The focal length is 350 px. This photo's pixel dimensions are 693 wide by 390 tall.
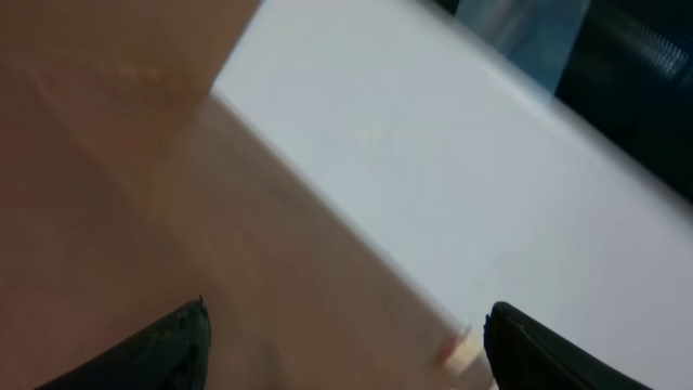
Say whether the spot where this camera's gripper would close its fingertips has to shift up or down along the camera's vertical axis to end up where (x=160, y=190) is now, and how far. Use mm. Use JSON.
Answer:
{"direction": "up", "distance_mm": 40}

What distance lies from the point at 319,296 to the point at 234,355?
14.8cm

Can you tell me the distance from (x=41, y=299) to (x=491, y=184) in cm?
56.7

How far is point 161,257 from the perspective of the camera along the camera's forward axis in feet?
1.047

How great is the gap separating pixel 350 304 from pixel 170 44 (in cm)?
52.3

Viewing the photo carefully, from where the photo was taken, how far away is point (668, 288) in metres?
0.515

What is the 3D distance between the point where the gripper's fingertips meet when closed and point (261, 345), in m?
0.255

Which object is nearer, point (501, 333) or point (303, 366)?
point (501, 333)

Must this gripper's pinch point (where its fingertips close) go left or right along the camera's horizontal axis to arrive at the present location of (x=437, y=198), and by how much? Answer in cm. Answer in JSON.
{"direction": "right", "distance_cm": 15.4}

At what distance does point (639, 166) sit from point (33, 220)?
73.9 centimetres

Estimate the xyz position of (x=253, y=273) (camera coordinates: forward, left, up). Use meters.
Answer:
(0.381, 0.104, -0.084)

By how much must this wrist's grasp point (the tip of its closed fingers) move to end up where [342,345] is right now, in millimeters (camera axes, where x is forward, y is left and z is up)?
(287, 7, -129)

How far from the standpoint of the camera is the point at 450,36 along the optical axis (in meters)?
0.573

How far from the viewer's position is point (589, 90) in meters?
0.557

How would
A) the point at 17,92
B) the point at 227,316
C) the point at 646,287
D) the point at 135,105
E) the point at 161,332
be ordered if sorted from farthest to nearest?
1. the point at 646,287
2. the point at 135,105
3. the point at 17,92
4. the point at 227,316
5. the point at 161,332

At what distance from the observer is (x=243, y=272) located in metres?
0.371

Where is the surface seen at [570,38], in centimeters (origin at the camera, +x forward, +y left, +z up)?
(55.8, -35.4, 25.3)

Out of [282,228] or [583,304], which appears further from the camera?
[583,304]

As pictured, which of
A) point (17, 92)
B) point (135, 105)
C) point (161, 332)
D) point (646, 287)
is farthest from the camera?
point (646, 287)

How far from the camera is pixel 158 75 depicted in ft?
1.972

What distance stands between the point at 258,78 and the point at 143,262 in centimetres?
49.4

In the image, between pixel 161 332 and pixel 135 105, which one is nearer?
pixel 161 332

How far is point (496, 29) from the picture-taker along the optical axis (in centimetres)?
59.2

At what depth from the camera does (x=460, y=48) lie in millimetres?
571

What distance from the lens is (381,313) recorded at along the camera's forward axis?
480 millimetres

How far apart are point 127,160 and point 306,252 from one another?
0.240 meters

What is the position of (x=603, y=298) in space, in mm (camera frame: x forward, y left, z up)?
(544, -397, -160)
